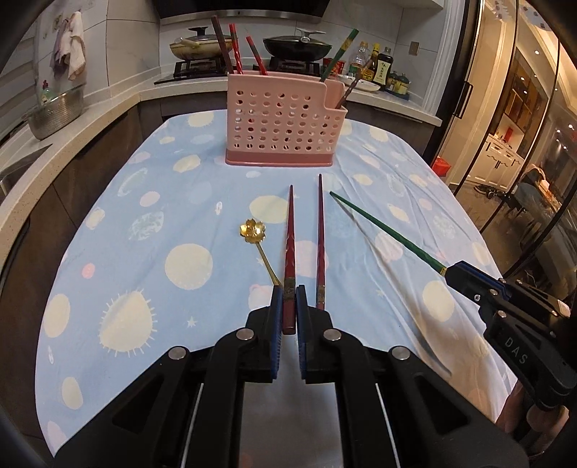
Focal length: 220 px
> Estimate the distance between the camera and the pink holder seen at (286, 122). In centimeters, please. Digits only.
29.9
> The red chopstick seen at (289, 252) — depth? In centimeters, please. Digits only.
21.4
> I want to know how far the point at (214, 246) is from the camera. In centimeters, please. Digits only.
22.8
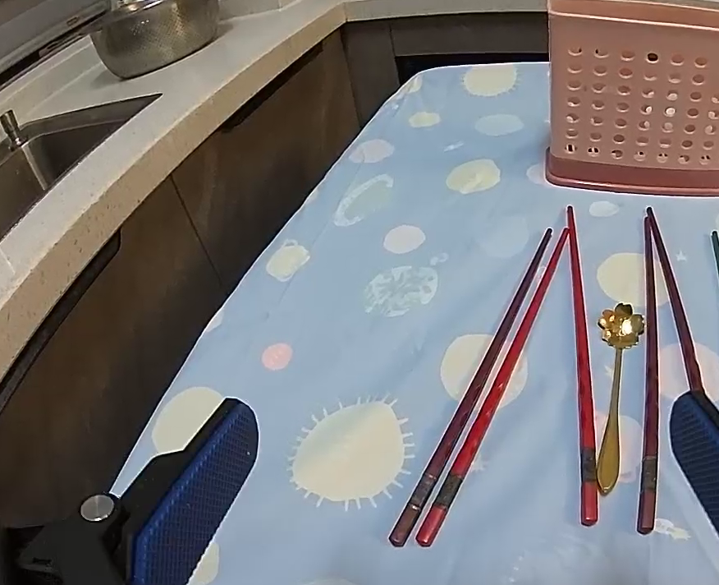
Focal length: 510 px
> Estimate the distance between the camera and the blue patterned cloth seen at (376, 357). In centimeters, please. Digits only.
30.8
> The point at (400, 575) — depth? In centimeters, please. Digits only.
21.3
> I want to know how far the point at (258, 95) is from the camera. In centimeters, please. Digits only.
66.1
